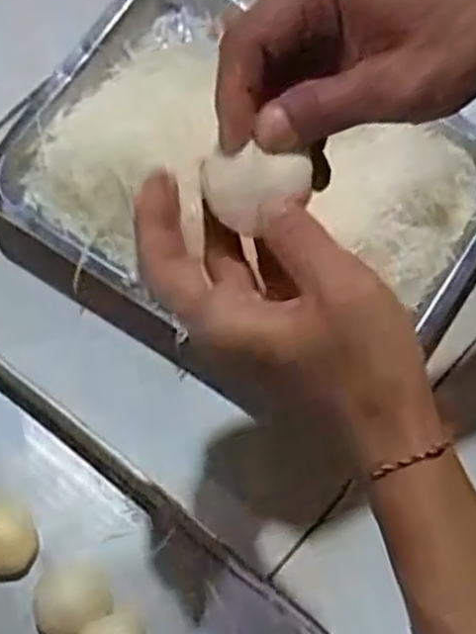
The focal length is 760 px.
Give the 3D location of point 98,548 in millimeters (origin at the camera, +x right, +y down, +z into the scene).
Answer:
(-86, 143, 468)

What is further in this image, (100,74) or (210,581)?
(100,74)

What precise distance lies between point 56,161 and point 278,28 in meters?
0.329

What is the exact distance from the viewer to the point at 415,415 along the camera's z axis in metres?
0.276

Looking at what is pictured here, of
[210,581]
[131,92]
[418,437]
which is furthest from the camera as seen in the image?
[131,92]

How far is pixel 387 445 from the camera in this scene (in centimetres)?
27.6

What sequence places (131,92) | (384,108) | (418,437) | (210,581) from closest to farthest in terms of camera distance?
(418,437) < (384,108) < (210,581) < (131,92)

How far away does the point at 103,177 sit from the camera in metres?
0.557

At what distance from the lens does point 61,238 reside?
1.844 ft

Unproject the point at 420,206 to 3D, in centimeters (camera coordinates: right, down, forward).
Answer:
(13.1, -7.9, 54.6)

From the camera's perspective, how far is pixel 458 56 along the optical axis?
295 millimetres

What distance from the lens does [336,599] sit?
20.66 inches

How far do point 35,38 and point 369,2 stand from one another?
21.68 inches

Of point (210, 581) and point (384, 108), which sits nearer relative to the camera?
point (384, 108)

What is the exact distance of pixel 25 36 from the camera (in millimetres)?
759

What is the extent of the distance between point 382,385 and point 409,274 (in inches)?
11.00

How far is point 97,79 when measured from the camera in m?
0.619

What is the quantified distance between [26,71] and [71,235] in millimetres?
305

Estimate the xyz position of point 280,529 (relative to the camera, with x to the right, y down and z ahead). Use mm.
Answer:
(31, 152, 536)

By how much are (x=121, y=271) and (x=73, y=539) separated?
191mm

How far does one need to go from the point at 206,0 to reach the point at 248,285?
37.1 centimetres

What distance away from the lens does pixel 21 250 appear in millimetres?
606

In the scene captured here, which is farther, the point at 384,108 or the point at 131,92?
the point at 131,92
